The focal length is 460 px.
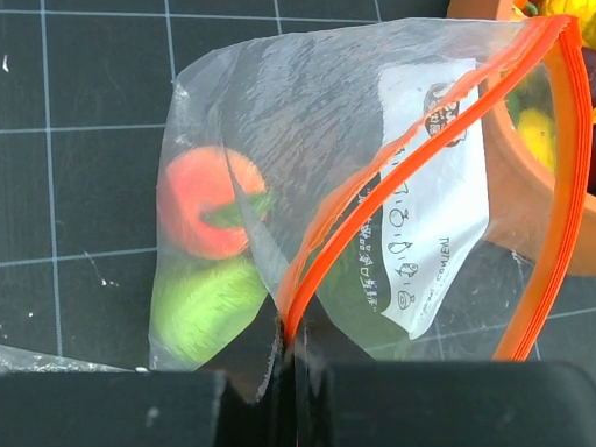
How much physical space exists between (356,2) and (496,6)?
199 millimetres

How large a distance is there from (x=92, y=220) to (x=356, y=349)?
327 millimetres

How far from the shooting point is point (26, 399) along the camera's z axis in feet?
0.109

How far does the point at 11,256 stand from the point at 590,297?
21.25 inches

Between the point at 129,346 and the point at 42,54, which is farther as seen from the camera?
the point at 42,54

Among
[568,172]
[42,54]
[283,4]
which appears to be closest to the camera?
[568,172]

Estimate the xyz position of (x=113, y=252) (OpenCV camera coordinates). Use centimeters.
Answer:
(-14.8, 2.3, 36.7)

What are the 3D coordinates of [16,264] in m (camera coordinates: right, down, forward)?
(-0.215, 0.032, 0.348)

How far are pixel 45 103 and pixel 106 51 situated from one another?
0.069 meters

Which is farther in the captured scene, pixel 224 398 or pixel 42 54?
pixel 42 54

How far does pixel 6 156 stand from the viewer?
1.198 ft

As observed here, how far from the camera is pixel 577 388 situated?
33 millimetres

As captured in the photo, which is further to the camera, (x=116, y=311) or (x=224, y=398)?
(x=116, y=311)

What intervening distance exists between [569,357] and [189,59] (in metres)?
0.466

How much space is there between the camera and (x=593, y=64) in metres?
0.382

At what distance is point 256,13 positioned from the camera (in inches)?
17.66

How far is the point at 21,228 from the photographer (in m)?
0.355

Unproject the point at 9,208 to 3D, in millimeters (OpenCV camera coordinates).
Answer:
(-224, -11, 356)

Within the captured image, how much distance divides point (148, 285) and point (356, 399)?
0.359m

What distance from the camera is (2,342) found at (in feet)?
1.094

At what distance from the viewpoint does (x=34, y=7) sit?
1.309 ft

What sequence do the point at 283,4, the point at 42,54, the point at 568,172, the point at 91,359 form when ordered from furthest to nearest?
the point at 283,4 > the point at 42,54 > the point at 91,359 > the point at 568,172

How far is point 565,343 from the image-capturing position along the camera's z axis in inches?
17.52
